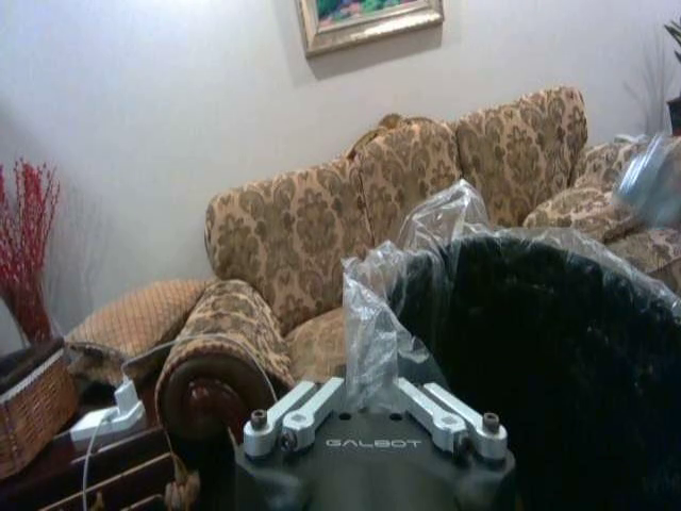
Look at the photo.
1. Which of the point at column 138, row 467 and the point at column 49, row 198 is the camera farther from?
Ranking the point at column 138, row 467 and the point at column 49, row 198 by depth, the farther comes out as the point at column 49, row 198.
2. Measured from the camera, is the bin at pixel column 553, row 352 farther than the point at column 425, row 59? (yes/no)
No.
3. Is the point at column 114, row 192 nearer the camera than the point at column 193, row 467 is? (yes/no)
No.
4. For this image, determine the depth of the point at column 194, row 437. Give it in meters.
The point at column 194, row 437 has a depth from the camera of 1.03 m.
5. what depth is the point at column 661, row 33 at
Give it in meters.
In camera coordinates, the point at column 661, row 33 has a depth of 2.29 m.
